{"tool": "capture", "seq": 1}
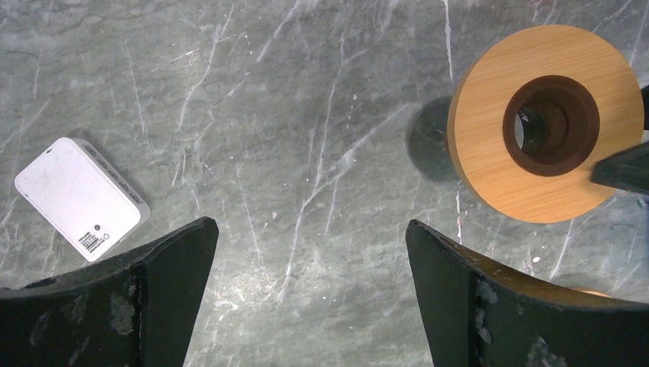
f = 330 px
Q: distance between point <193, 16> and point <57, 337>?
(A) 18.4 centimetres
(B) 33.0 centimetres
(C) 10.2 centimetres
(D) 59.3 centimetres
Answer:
(B)
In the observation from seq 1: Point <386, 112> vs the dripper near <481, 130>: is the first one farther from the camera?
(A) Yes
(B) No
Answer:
(A)
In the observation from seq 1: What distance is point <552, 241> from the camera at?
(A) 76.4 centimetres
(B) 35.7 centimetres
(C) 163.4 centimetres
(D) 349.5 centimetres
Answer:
(B)
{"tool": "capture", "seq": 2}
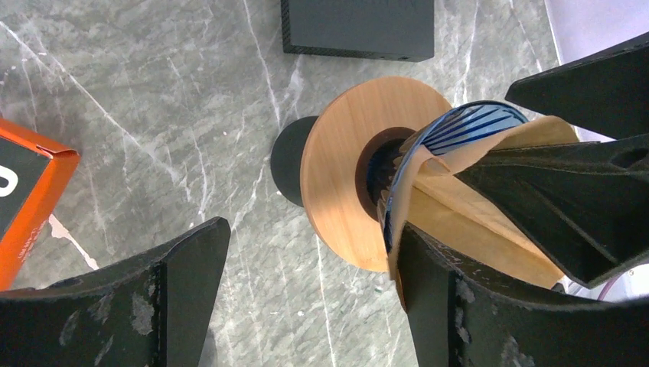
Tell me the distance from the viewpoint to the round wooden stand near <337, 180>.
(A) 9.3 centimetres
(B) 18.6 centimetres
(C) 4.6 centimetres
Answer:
(B)
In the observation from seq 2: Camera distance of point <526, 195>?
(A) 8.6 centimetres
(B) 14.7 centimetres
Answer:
(B)
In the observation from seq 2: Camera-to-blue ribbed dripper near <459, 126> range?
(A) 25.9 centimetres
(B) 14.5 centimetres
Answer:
(B)
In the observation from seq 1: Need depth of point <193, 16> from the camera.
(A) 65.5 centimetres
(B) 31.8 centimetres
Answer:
(B)
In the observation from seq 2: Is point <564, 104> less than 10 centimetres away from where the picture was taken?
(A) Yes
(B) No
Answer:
(B)
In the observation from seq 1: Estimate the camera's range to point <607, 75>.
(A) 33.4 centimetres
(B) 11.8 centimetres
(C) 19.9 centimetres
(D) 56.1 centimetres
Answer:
(C)
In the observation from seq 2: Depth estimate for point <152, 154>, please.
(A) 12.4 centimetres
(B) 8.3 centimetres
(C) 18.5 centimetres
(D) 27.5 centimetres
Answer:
(D)
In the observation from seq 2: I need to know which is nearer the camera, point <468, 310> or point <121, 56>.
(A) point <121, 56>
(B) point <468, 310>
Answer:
(B)
